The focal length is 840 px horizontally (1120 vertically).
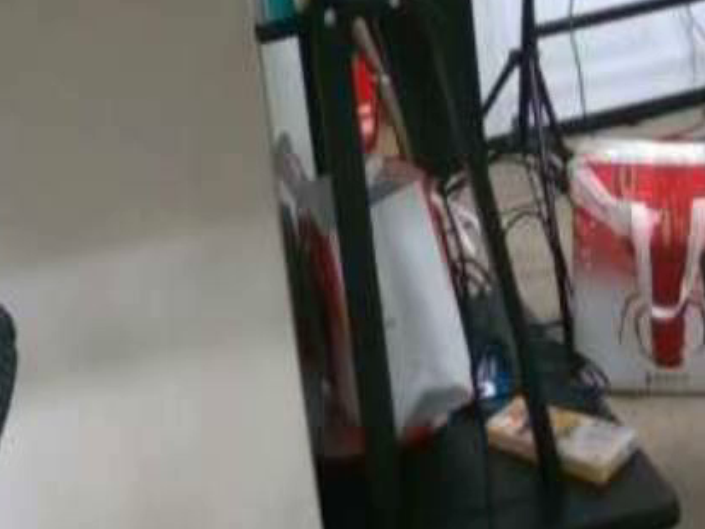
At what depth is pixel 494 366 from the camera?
1355 millimetres

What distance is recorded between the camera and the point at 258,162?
824 millimetres

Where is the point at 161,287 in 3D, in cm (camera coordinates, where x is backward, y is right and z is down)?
(-83.9, -19.3, 1.8)

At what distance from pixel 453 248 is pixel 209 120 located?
1.611 feet

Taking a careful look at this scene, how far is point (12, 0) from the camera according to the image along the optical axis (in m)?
0.76

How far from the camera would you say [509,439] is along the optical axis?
1187 mm

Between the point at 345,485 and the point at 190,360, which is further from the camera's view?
the point at 345,485

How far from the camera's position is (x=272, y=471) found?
0.90 meters

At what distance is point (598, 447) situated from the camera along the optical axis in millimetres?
1108

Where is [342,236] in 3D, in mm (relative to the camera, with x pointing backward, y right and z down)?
(-989, -11, -24)

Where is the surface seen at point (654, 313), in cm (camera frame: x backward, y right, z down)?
(-135.4, 47.5, 5.8)

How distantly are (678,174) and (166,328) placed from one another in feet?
2.83

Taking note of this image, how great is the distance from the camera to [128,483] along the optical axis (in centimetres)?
88.2

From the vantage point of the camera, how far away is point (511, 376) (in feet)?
4.35

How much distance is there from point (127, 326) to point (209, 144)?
167mm

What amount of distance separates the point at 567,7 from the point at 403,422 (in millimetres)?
2130

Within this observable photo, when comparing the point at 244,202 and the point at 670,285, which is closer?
the point at 244,202

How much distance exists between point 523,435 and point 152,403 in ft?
1.80

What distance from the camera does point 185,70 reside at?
79.6 cm

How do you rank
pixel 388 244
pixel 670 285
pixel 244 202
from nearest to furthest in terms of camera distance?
pixel 244 202 → pixel 388 244 → pixel 670 285

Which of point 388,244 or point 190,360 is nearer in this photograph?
point 190,360

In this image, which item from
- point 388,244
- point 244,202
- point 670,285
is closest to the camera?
point 244,202

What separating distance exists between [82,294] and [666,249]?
90.7 cm
